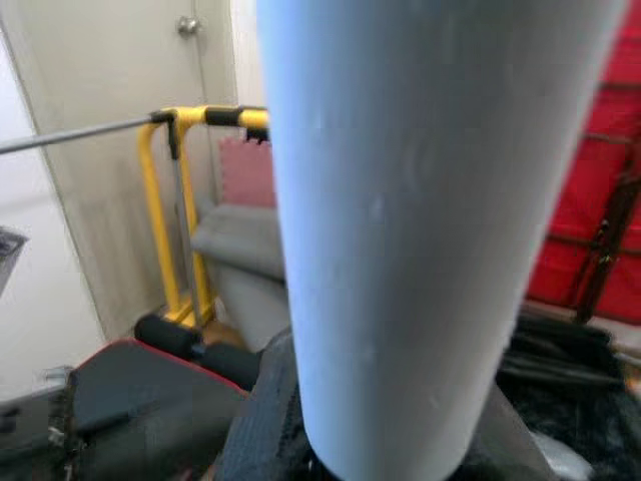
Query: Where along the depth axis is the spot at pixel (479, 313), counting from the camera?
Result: 50 mm.
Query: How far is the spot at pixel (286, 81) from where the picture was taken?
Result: 45 mm.
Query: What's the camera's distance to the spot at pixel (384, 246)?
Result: 46 mm.
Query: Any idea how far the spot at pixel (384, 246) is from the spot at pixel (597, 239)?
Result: 1283 mm.
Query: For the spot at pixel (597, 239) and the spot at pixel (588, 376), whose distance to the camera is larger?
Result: The spot at pixel (597, 239).
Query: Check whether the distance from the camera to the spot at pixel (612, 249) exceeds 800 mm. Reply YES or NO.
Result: YES.
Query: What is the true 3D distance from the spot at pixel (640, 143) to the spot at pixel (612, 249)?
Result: 285 mm.
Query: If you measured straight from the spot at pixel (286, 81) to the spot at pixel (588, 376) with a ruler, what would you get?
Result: 1101 mm.
